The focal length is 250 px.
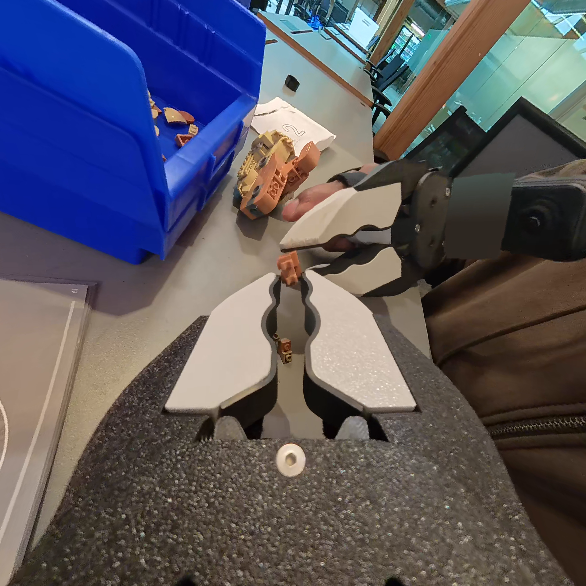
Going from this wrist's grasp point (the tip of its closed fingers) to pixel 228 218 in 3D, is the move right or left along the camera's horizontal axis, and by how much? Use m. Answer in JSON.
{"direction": "left", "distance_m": 0.065}

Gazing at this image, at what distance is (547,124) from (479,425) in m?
0.902

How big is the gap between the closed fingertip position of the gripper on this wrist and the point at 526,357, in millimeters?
209

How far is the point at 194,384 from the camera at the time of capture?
69 millimetres

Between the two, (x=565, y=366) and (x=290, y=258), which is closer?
(x=290, y=258)

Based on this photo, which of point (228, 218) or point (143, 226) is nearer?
point (143, 226)

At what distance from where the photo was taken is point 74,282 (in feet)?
0.503

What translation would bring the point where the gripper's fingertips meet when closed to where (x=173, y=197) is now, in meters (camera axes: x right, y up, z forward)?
(-0.061, 0.040, -0.016)

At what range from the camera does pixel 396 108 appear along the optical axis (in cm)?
144.0

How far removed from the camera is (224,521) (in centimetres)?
4.2

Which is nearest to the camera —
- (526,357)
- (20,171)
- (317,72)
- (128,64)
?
(128,64)

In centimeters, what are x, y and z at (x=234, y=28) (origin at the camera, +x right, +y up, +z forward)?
(-5.1, 23.2, 21.6)

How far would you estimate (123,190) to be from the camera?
121 mm

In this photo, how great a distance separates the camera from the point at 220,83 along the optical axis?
242 mm

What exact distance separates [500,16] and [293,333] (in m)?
1.750

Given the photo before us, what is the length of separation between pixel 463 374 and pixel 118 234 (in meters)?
0.308

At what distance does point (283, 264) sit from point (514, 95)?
436.1cm

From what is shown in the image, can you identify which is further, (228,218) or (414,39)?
(414,39)

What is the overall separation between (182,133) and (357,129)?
97.9 cm

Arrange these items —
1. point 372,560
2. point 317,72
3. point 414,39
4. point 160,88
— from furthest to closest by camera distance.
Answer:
point 414,39 > point 317,72 > point 160,88 > point 372,560

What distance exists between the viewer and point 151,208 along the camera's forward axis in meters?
0.126

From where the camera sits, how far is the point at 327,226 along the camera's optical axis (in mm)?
141

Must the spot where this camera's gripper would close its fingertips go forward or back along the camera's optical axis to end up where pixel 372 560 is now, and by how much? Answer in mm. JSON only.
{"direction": "back", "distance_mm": 106}

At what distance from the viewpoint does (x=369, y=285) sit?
0.561 ft

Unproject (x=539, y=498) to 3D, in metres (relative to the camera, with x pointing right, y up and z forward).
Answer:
(0.161, -0.135, 0.161)

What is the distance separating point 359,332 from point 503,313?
0.749ft

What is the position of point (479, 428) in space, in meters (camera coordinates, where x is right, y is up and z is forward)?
(0.045, -0.033, 0.059)
